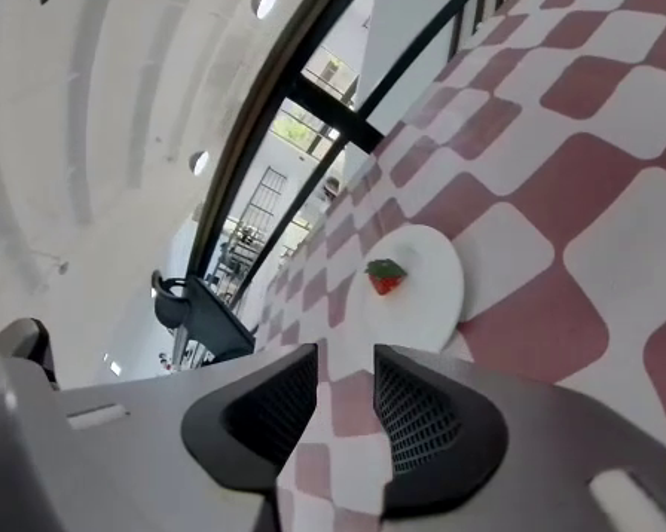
Tell me which of the plate near <422, 292> and point <280, 103> is more distant from the lens. Return JSON.
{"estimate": "point <280, 103>"}
How far does the camera sit from point <466, 283>, in cm? Return JSON.
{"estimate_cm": 17.1}
Given 20 cm, is point <486, 305> nearer the camera than that? Return JSON.
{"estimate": true}
